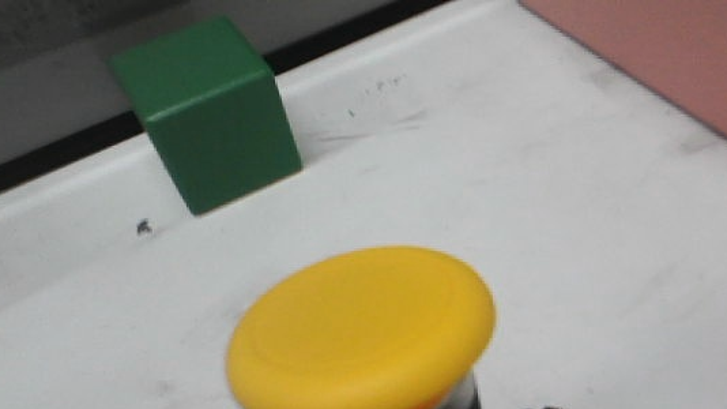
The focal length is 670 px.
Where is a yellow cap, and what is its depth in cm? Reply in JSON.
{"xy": [360, 341], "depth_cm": 9.8}
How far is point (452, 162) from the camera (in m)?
0.273
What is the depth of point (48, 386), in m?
0.224
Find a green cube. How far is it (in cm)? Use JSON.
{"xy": [203, 92], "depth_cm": 23.6}
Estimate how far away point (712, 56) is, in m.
0.244
